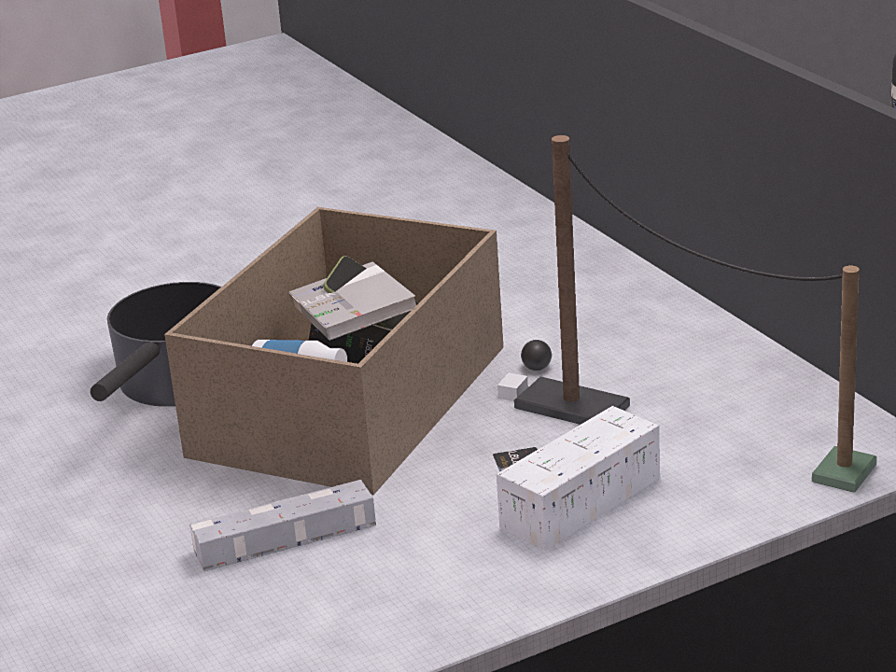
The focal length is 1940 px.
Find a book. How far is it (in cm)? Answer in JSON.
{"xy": [353, 302], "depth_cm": 238.7}
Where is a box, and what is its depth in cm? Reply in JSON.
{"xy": [283, 525], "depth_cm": 215.0}
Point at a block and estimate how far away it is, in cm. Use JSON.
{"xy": [511, 386], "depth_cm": 242.0}
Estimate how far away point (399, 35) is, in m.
3.285
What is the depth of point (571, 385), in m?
2.376
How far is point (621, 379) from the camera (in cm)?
245.8
